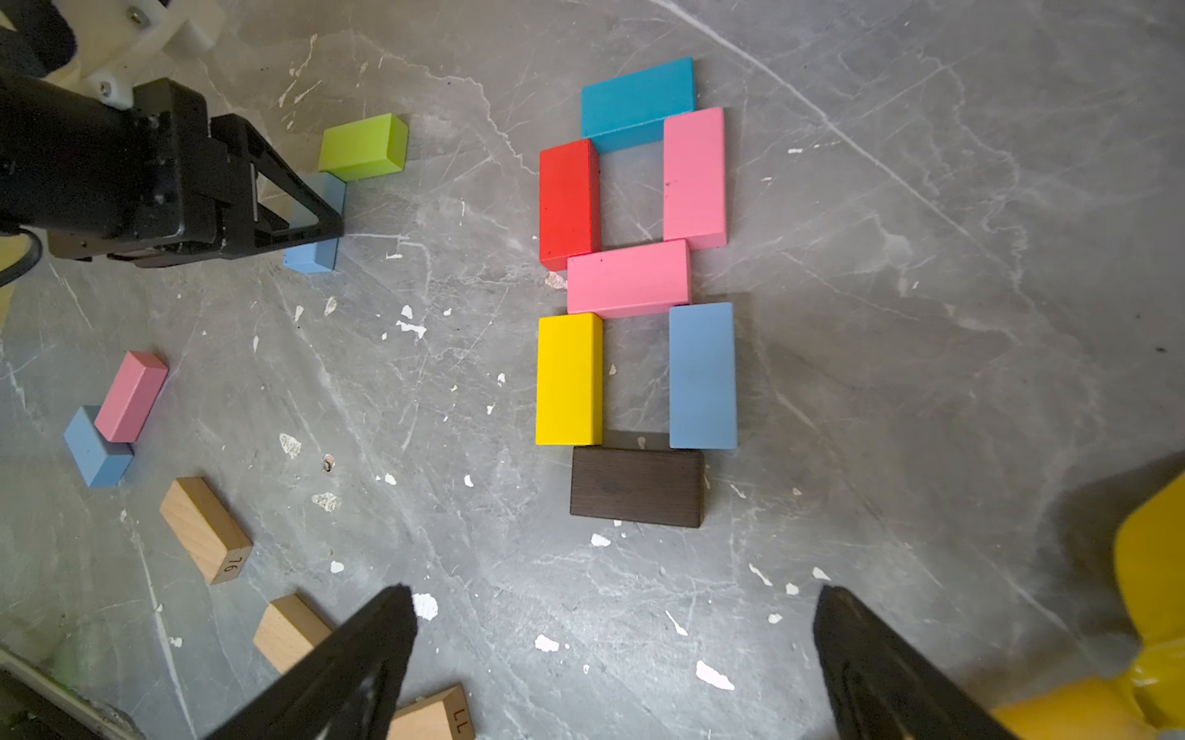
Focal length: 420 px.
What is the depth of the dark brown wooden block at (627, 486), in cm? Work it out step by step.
Real size: about 5.9 cm
Edge pixels: (571, 484), (702, 489)
Size in pixels = sqrt((702 - 571)^2 + (489 - 484)^2) = 131 px
Depth = focal length * real size / size in pixels = 420 * 5.9 / 131 = 18.9 cm
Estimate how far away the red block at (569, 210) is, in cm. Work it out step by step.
Real size: about 5.7 cm
Edge pixels: (568, 144), (570, 256)
Size in pixels = sqrt((570 - 568)^2 + (256 - 144)^2) = 112 px
Depth = focal length * real size / size in pixels = 420 * 5.7 / 112 = 21.4 cm
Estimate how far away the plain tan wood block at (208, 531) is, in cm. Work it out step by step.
Real size: about 7.6 cm
Edge pixels: (174, 481), (238, 575)
Size in pixels = sqrt((238 - 174)^2 + (575 - 481)^2) = 114 px
Depth = focal length * real size / size in pixels = 420 * 7.6 / 114 = 28.0 cm
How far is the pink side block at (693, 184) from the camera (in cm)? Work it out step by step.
Real size: about 6.3 cm
Edge pixels: (692, 112), (695, 249)
Size in pixels = sqrt((695 - 692)^2 + (249 - 112)^2) = 137 px
Depth = focal length * real size / size in pixels = 420 * 6.3 / 137 = 19.3 cm
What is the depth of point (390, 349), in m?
0.26
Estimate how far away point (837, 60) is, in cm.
19.9
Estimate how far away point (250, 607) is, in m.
0.26
